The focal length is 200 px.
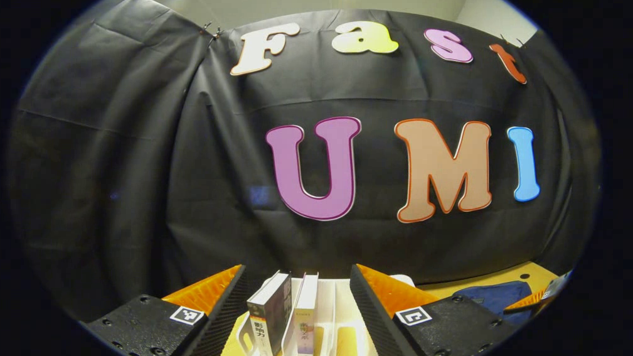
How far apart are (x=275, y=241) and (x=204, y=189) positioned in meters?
0.35

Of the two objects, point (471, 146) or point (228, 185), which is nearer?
point (471, 146)

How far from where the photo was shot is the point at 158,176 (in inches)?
22.39

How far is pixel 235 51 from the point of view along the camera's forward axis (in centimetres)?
76.6

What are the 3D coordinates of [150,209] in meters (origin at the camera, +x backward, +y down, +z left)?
(-0.519, 0.129, 0.580)

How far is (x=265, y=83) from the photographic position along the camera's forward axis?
0.69 meters

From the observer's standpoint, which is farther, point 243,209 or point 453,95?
point 243,209

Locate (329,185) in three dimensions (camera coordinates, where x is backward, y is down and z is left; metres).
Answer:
(-0.617, 0.026, -0.039)

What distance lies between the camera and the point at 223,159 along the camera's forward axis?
71.4cm

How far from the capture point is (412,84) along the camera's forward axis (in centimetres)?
53.7

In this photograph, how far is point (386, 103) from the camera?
55.2 cm

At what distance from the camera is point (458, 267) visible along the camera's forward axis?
53.0 cm

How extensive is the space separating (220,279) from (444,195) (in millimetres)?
619

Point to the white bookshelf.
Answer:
[333, 331]

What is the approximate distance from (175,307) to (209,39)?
55.11 inches

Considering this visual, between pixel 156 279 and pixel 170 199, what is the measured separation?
0.37m

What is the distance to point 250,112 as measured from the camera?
27.09 inches
